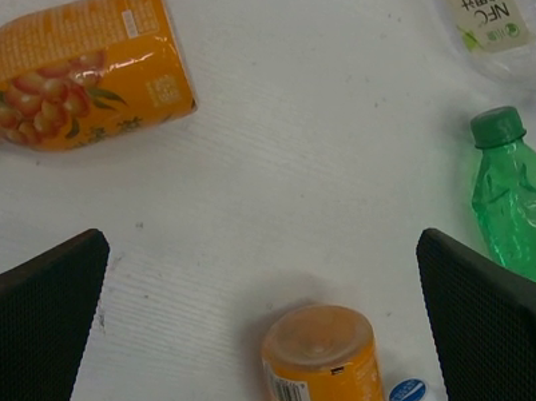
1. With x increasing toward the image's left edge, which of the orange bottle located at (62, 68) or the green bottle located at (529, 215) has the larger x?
the orange bottle
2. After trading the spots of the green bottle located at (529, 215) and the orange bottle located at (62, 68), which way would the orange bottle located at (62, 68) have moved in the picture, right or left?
right
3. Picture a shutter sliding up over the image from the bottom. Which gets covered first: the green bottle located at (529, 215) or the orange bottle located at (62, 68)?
the green bottle
